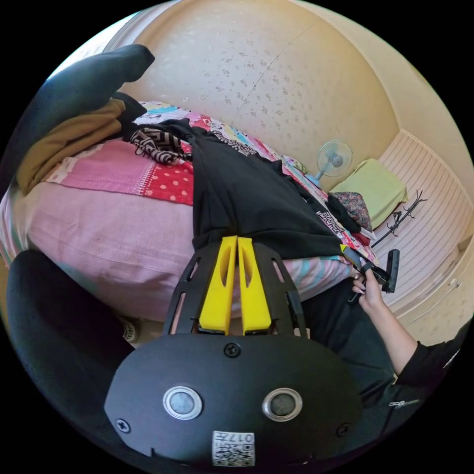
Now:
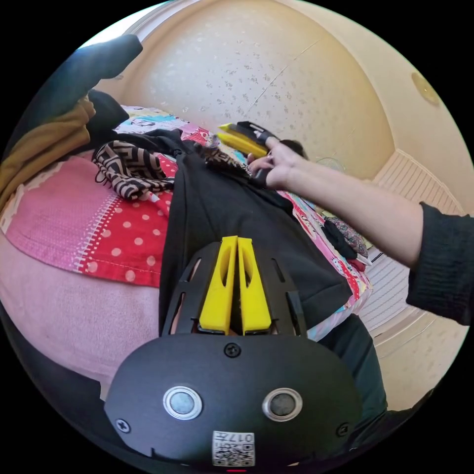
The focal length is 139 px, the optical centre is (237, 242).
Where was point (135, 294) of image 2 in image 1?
[174, 207]
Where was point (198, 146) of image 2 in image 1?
[204, 131]
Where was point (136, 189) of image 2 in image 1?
[170, 156]
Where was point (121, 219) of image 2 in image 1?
[162, 172]
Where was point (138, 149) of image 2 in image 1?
[165, 133]
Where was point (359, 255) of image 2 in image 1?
[363, 228]
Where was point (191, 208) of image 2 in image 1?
[207, 167]
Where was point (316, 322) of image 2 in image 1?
[307, 254]
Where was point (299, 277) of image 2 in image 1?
[288, 214]
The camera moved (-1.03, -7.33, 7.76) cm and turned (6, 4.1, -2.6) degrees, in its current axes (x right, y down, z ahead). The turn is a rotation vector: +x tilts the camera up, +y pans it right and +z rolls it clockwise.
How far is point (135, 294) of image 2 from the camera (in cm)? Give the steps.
Match in image 1: (174, 207)
Lens distortion: too large to triangulate
Depth ≈ 8.8 cm
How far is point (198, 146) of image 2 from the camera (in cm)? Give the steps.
Match in image 1: (204, 131)
Lens distortion: too large to triangulate
Depth ≈ 43.6 cm
